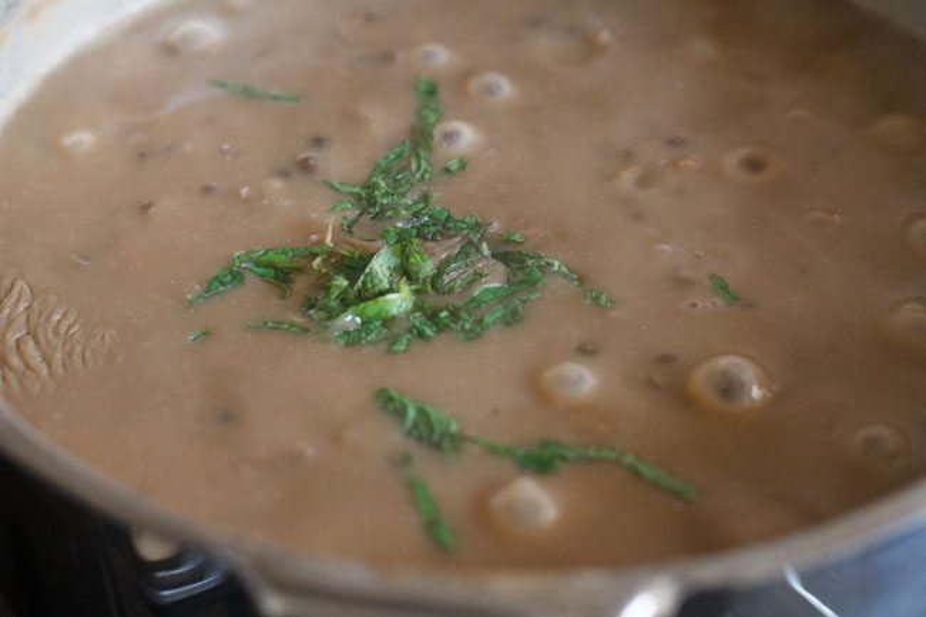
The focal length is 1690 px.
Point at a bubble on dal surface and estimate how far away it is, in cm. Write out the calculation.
Position in the image: (730, 384)
Opposite edges: (685, 382), (771, 386)
Apparent size = √((771 - 685)² + (386 - 382)²) = 86 px
Real size ≈ 1.8 cm
Depth = focal length × real size / apparent size = 1690 × 1.8 / 86 = 35.4 cm
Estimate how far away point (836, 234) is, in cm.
39.4
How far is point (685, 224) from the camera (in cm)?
39.6
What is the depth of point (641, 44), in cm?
45.8
